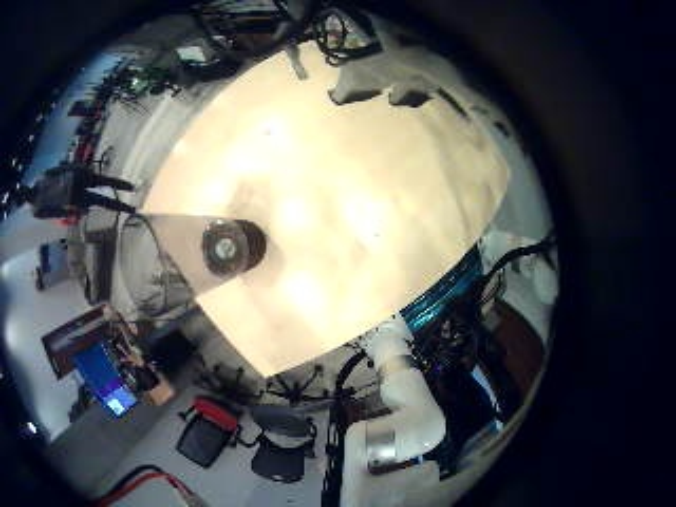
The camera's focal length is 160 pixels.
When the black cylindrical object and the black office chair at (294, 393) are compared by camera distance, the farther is the black office chair.
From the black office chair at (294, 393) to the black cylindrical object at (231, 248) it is 159.2 cm.
